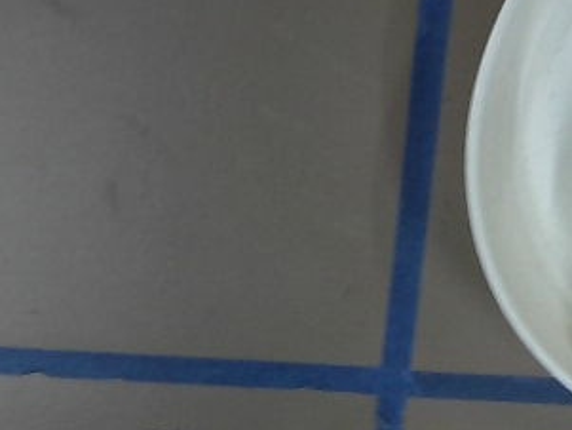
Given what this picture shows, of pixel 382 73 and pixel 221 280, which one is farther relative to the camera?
pixel 221 280

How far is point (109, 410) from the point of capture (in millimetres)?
308

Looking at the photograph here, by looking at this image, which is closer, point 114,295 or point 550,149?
point 550,149

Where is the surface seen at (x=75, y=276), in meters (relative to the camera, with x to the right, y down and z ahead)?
(-0.066, 0.019, 0.292)

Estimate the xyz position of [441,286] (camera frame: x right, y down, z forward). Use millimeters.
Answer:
(51, 23, 287)

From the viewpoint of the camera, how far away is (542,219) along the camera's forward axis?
0.268 meters

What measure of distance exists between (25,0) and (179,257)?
90mm

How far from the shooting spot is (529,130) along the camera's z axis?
10.16 inches

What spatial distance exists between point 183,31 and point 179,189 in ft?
0.162

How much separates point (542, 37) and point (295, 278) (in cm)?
10.9

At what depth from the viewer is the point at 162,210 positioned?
0.926 ft

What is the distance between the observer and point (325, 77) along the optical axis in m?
0.264

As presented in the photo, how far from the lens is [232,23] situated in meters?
0.260

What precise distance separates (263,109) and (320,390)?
98 millimetres

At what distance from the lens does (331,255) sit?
0.285 meters

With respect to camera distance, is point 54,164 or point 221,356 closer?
point 54,164

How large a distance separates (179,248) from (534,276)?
4.38 inches

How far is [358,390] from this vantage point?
0.302 metres

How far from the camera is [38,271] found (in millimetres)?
292

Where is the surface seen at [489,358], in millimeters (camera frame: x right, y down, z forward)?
(68, 48, 295)

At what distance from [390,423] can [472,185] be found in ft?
0.332
